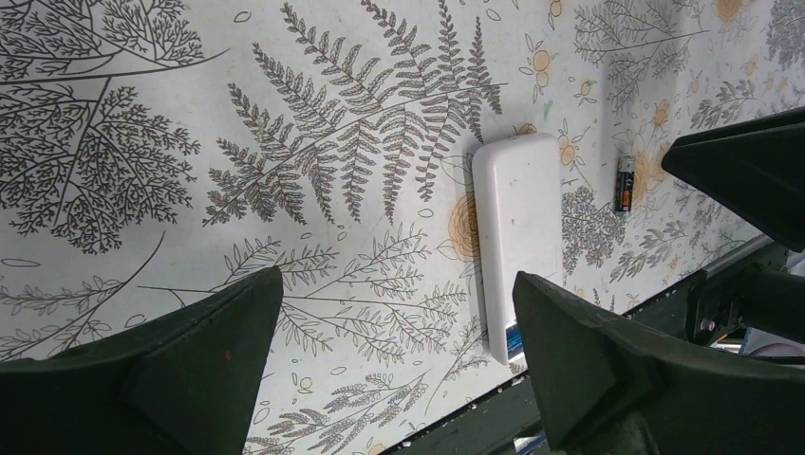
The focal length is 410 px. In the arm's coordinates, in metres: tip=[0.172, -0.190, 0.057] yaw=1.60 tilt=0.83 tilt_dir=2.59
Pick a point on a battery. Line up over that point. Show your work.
Battery: pixel (625, 180)
Spot straight below the gripper: (345, 253)
Error right in the picture ~ 0.209 m
Error up in the picture ~ 0.027 m
Picture right, in the arm's axes = (cos(yaw), sin(yaw)) = (cos(1.60), sin(1.60)) = (-0.029, 1.000)
Picture up, in the arm's axes = (-sin(yaw), cos(yaw)) = (-1.000, -0.029)
Move = error right * picture right + error up * picture up = 0.209 * (-0.029, 1.000) + 0.027 * (-1.000, -0.029) = (-0.033, 0.208) m
Target = tip + move = (0.172, -0.190) + (-0.033, 0.208) = (0.139, 0.018) m
Distance to move = sqrt((-0.033)**2 + 0.208**2) = 0.211 m
Lined up to begin with (within 0.02 m)? 0.211 >= 0.02, so no
